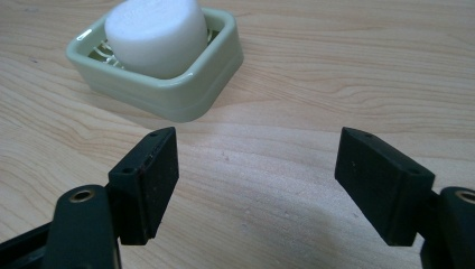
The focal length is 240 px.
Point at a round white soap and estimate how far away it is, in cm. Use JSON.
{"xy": [156, 28], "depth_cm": 14.6}
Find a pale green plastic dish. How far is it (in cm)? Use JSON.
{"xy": [178, 98], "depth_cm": 15.1}
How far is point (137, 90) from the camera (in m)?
0.160
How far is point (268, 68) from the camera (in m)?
0.185
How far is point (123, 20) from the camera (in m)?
0.154
